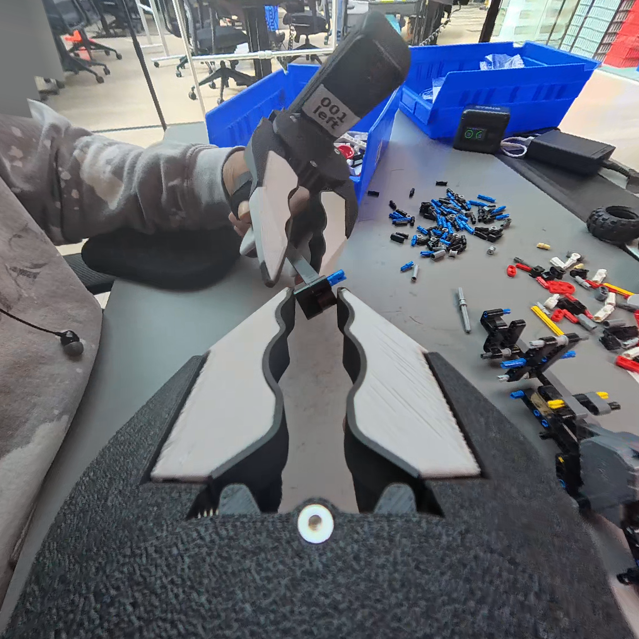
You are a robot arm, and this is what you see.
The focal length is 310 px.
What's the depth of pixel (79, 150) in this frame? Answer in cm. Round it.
32 centimetres

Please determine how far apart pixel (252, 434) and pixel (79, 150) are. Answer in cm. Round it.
40 centimetres

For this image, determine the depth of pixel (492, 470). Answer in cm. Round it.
6 centimetres

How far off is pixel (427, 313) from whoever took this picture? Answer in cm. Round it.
31 centimetres

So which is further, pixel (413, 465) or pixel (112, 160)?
Pixel (112, 160)

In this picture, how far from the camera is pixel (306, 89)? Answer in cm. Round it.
24 centimetres

